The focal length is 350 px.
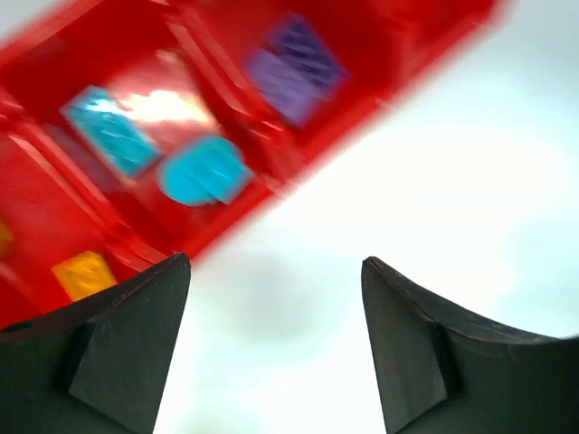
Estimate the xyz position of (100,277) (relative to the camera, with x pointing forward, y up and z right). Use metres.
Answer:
(0.278, -0.043, -0.146)

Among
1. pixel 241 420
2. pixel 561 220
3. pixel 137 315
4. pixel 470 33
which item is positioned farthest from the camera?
pixel 561 220

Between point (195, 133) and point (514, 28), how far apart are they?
33.4 centimetres

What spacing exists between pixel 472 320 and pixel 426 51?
274 mm

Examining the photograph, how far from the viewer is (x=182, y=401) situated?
1.087 ft

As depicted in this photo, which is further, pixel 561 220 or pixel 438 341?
pixel 561 220

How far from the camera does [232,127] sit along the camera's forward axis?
0.883 ft

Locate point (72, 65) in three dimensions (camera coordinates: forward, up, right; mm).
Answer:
(232, 104, -141)

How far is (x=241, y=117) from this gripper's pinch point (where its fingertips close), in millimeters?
122

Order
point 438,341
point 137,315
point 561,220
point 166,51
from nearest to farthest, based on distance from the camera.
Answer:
point 438,341 < point 137,315 < point 166,51 < point 561,220

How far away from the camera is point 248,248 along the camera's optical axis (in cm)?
32.5

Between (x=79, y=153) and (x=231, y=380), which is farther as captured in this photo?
(x=231, y=380)

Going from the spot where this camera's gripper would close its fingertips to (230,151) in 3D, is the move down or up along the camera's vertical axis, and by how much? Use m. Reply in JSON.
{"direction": "up", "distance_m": 0.070}

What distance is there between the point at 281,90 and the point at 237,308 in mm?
196

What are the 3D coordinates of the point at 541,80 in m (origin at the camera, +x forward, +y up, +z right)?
(0.368, 0.149, 0.269)

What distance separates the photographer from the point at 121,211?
0.767ft

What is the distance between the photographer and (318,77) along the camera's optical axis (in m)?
0.291

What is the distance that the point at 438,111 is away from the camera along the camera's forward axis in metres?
0.347

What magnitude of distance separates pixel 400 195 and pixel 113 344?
313mm

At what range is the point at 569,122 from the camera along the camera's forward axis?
15.07 inches

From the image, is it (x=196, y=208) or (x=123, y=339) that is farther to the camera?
(x=196, y=208)

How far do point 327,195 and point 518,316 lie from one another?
0.276 m

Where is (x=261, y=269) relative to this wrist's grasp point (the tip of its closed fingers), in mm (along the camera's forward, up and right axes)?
(181, -27, -17)

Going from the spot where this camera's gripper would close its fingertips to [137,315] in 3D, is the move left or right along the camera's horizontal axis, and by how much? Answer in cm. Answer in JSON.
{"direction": "left", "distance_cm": 3.6}

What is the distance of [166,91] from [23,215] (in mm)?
150

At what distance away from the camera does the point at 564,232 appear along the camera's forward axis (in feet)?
1.319

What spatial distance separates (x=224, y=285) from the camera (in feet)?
1.065
